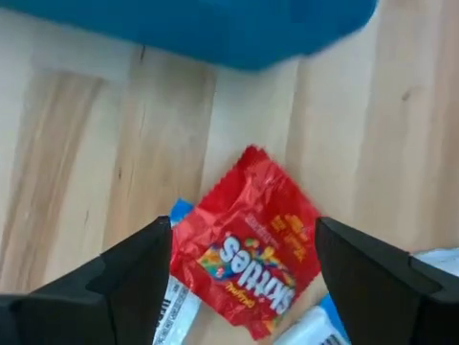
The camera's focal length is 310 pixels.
Please estimate how far the shiny red packet lies ahead of the gripper tips along its pointing axis. Answer in cm.
2.9 centimeters

How far should the fingers shift up or down, in the wrist frame, to be in line with the shiny red packet in cm?
Down by 2.4 centimeters

Which way is the shiny red packet from the fingertips, left or right, and how far in cm?
Right by 0.5 centimeters

